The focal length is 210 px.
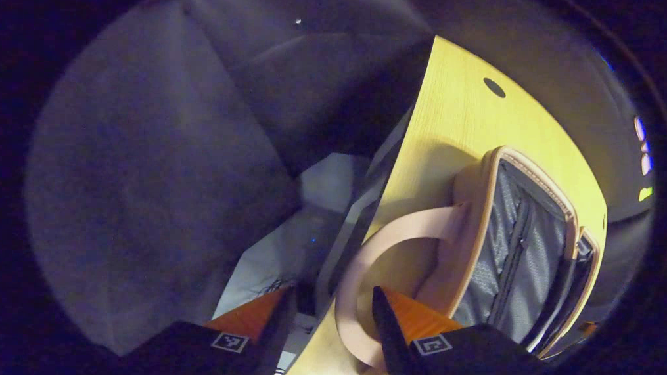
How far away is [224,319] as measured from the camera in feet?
0.248

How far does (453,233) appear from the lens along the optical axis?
5.61 inches

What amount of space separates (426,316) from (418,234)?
74 millimetres

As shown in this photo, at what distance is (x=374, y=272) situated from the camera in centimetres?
16.2

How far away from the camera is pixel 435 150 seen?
0.215 m

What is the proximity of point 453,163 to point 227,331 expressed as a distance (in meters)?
0.257

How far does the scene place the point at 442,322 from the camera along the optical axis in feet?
0.233

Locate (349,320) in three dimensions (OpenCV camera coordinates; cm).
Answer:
(1.0, 10.3, 11.9)

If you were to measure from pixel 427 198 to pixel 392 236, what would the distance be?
81 millimetres

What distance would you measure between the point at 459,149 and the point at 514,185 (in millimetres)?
83

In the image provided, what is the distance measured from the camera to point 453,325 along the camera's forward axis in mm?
66

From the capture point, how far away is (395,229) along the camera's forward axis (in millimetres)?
143

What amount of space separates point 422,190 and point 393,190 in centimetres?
3.1

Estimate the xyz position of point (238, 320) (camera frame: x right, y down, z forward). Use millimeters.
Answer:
(-49, 73, 78)

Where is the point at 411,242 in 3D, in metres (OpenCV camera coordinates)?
(0.067, 0.053, 0.170)

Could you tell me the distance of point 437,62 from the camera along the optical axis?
0.261 m

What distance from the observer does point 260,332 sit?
69mm
